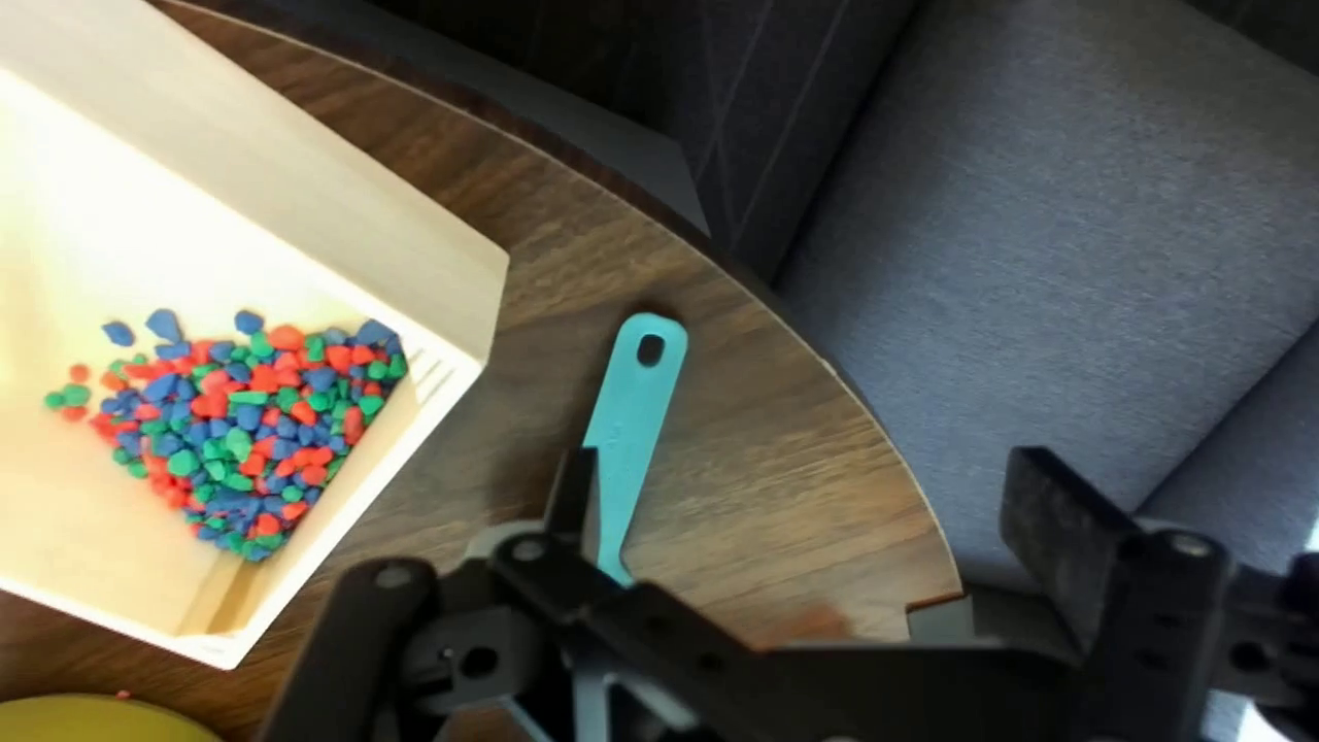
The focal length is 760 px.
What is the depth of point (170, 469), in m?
0.227
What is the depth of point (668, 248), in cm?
22.3
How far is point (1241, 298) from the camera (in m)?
1.020
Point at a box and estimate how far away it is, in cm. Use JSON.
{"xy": [176, 178], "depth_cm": 14.5}
